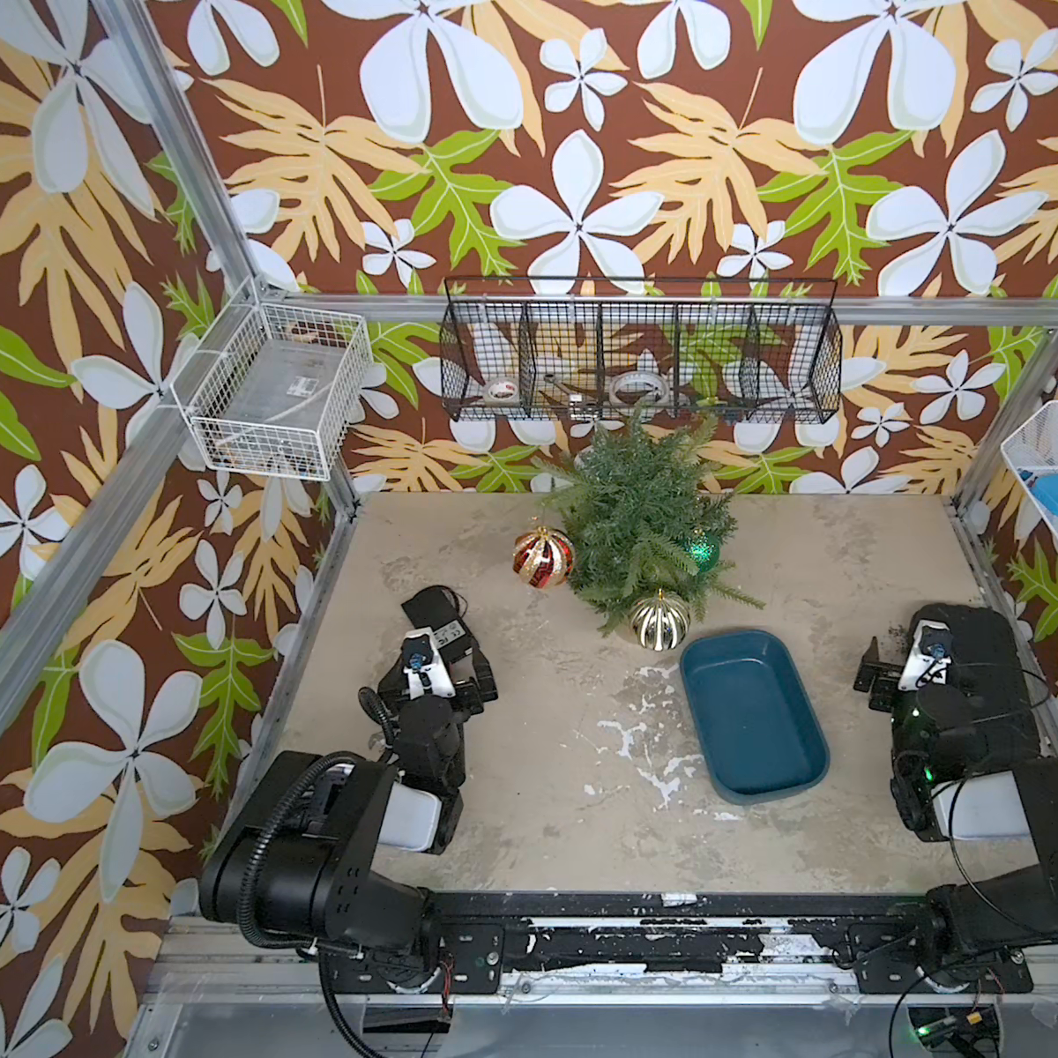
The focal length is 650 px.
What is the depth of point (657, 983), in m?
0.744
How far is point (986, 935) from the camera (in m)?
0.609
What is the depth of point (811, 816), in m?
0.865
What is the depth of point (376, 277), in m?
0.929
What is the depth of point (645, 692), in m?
0.978
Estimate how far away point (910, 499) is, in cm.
126.0
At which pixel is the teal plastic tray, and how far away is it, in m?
(756, 724), 0.947 m
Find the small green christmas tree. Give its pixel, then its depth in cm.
(646, 523), 83.1 cm
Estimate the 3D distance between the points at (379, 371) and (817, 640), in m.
0.839
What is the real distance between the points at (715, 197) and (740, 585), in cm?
58.9
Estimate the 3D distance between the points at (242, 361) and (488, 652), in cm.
53.7
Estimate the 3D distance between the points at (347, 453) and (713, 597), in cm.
74.6
